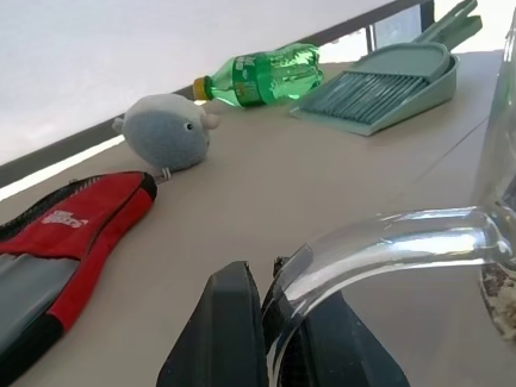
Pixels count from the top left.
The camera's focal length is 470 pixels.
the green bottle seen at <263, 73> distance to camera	22 inches
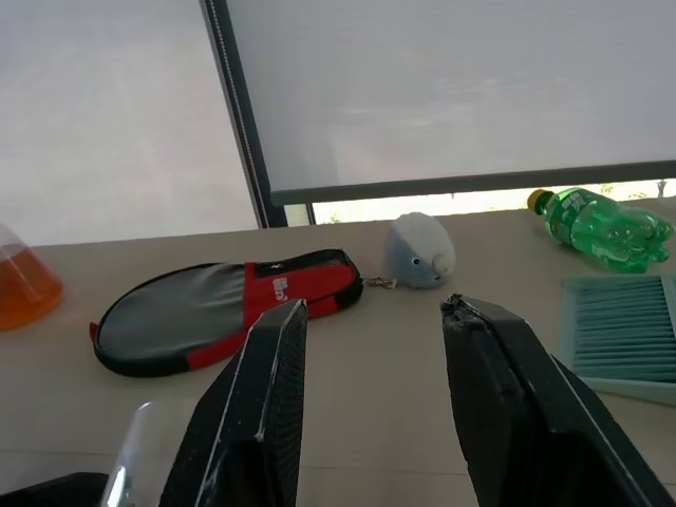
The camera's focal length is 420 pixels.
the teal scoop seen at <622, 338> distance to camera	12 inches
